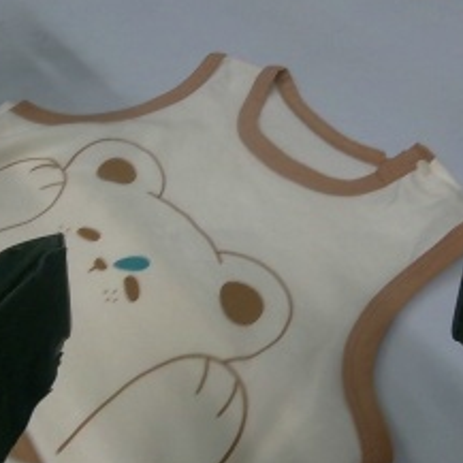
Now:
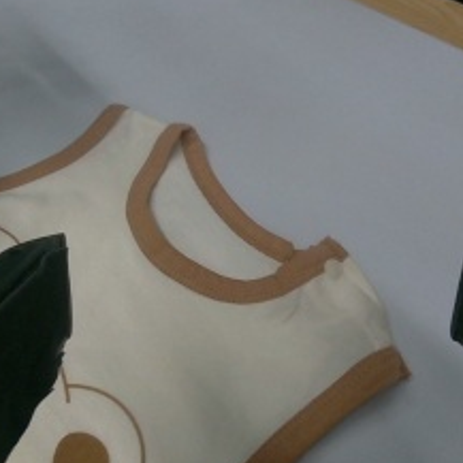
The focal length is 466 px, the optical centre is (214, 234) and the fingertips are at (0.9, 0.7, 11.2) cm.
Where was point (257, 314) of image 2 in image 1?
[363, 202]
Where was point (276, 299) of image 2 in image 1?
[378, 191]
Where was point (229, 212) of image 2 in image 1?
[325, 132]
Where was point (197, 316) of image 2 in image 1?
[312, 205]
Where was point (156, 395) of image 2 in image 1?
[289, 258]
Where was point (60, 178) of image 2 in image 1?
[178, 109]
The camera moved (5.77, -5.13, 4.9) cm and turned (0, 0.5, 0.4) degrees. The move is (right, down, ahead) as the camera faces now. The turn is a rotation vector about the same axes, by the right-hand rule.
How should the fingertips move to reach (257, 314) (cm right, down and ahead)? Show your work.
In image 1: (363, 202)
Lens distortion: small
Corrected for the turn = (363, 202) rotated by (0, -0.5, -0.4) degrees = (358, 201)
Parallax in y = 201 - 314 = -113 px
Pixels from centre = 201 - 234 = -33 px
Depth = (focal length * move down - pixels from centre * move ahead) / parallax = (466 * (-5.13) - (-33) * 4.9) / (-113) = (-2390.58 - (-161.7)) / (-113) = -2228.88 / (-113) = 19.7 cm
Right of the camera = (x - centre x) * depth / focal length = (257 - 214) * 19.7 / 466 = 1.8 cm
Down from the camera = (y - centre y) * depth / focal length = (314 - 234) * 19.7 / 466 = 3.4 cm
From the fingertips = (right, down, depth) - fingertips = (1.8, 3.4, 19.7) - (0.9, 0.7, 11.2) = (0.9, 2.7, 8.5) cm
Between the fingers? no
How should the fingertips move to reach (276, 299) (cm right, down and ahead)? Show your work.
In image 1: (378, 191)
Lens distortion: small
Corrected for the turn = (378, 191) rotated by (0, -0.5, -0.4) degrees = (373, 190)
Parallax in y = 190 - 299 = -109 px
Pixels from centre = 190 - 234 = -44 px
Depth = (focal length * move down - pixels from centre * move ahead) / parallax = (466 * (-5.13) - (-44) * 4.9) / (-109) = (-2390.58 - (-215.6)) / (-109) = -2174.98 / (-109) = 20.0 cm
Right of the camera = (x - centre x) * depth / focal length = (276 - 214) * 20.0 / 466 = 2.7 cm
Down from the camera = (y - centre y) * depth / focal length = (299 - 234) * 20.0 / 466 = 2.8 cm
From the fingertips = (right, down, depth) - fingertips = (2.7, 2.8, 20.0) - (0.9, 0.7, 11.2) = (1.8, 2.1, 8.8) cm
Between the fingers? no
